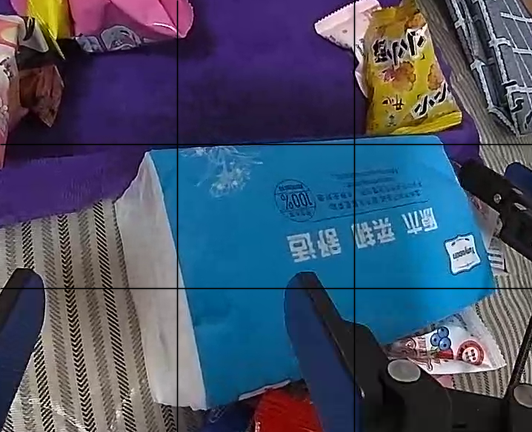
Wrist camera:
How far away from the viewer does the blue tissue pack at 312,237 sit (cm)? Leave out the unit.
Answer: 15.8
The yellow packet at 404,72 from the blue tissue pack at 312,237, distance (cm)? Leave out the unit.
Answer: 12.9
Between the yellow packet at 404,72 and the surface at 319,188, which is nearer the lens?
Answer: surface at 319,188
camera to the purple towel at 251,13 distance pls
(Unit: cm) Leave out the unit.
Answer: 27.2
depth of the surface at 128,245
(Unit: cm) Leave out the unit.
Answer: 17.7
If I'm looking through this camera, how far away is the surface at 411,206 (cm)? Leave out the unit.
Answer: 18.6
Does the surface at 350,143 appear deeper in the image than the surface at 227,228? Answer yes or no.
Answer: yes
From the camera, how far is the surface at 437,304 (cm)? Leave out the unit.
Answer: 17.8
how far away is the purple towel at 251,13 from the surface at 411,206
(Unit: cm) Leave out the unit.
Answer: 16.6
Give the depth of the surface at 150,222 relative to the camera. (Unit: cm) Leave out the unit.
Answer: 15.1
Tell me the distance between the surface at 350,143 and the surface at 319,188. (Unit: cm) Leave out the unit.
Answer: 3.2
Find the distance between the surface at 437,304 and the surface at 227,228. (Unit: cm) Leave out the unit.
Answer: 9.6
